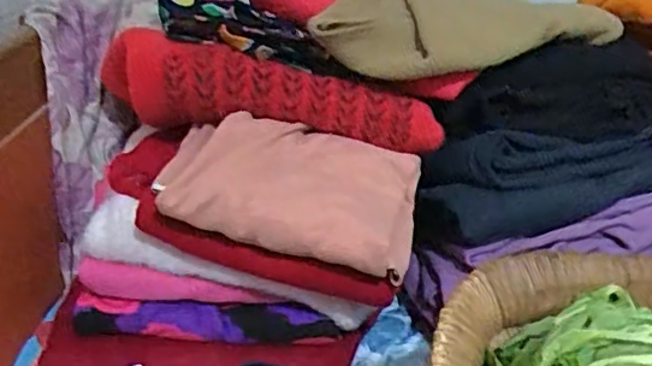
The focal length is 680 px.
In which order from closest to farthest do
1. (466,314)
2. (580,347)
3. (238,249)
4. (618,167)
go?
(580,347)
(466,314)
(238,249)
(618,167)

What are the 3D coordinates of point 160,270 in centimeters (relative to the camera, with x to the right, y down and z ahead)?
(-16.4, 8.7, 67.3)

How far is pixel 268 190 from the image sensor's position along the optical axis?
641 mm

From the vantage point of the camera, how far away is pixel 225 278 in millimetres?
666

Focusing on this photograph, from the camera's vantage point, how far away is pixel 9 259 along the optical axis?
876 mm

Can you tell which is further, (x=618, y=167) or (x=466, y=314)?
(x=618, y=167)

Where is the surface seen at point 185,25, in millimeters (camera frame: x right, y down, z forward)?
(-149, -167, 721)

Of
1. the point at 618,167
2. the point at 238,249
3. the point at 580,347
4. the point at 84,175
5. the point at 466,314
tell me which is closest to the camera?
the point at 580,347

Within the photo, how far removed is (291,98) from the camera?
2.197 feet

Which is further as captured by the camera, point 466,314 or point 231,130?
point 231,130

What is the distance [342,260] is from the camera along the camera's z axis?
23.25 inches

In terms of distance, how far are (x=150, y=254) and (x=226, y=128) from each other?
145 millimetres

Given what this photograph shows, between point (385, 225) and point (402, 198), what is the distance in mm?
58

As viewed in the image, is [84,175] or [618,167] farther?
[84,175]

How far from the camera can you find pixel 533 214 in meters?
0.674

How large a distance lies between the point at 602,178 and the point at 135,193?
18.64 inches

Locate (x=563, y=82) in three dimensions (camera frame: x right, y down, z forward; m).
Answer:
(0.250, -0.106, 0.711)

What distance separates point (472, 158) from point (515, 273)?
270 millimetres

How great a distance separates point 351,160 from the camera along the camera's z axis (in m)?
0.647

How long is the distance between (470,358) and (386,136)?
12.93 inches

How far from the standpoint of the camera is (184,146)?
706 millimetres

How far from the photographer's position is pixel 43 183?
0.839 metres

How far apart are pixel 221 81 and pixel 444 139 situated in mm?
230
